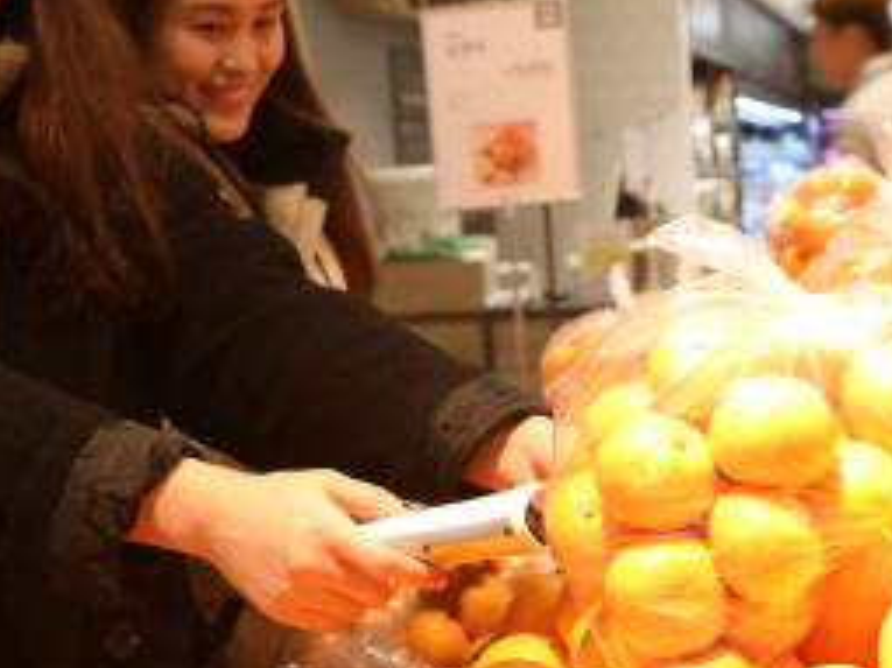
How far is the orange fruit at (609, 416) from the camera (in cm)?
83.3
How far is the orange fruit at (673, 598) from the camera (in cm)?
74.8
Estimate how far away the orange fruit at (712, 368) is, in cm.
81.8
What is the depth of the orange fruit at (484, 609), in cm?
121.6
